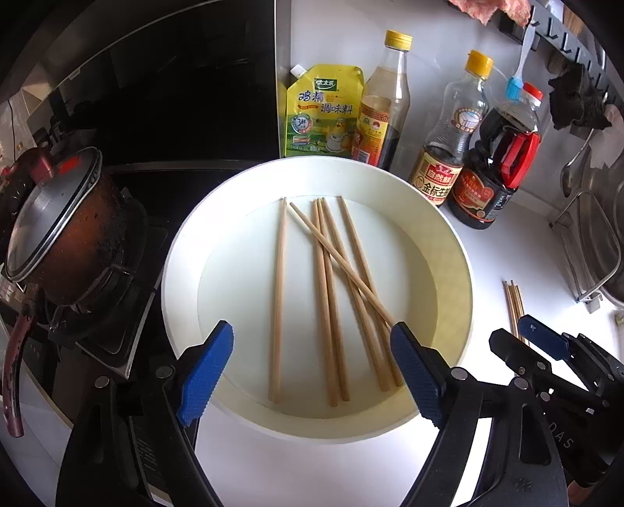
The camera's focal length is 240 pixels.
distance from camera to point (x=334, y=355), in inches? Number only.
8.1

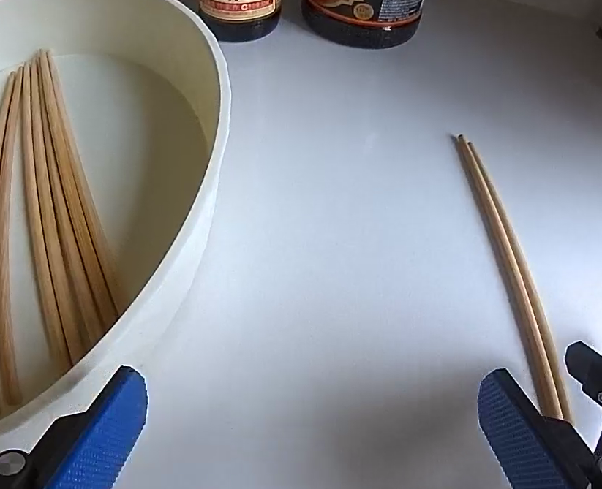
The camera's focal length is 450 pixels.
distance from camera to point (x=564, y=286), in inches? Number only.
9.5

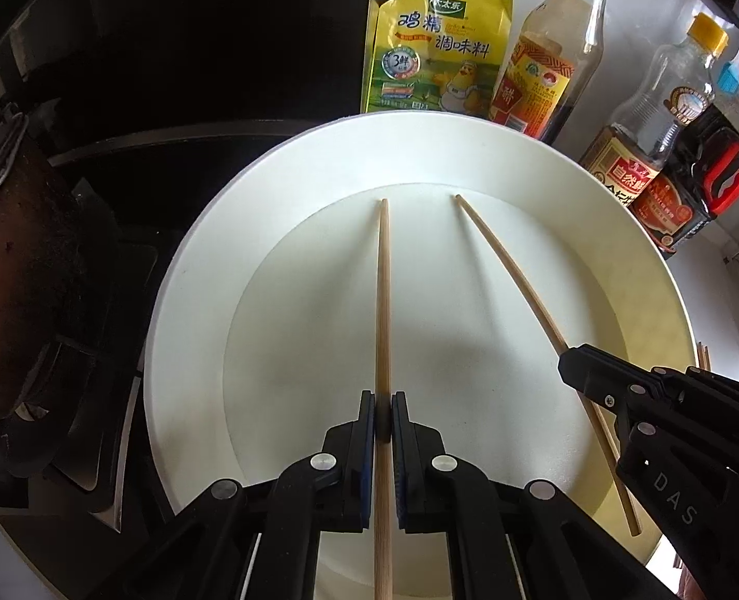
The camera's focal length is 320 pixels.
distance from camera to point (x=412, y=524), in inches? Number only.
2.4

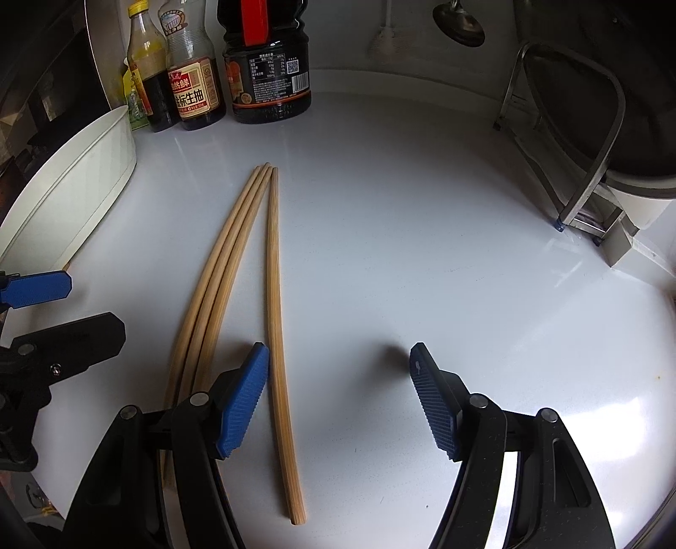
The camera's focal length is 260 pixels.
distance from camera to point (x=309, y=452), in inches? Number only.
3.9

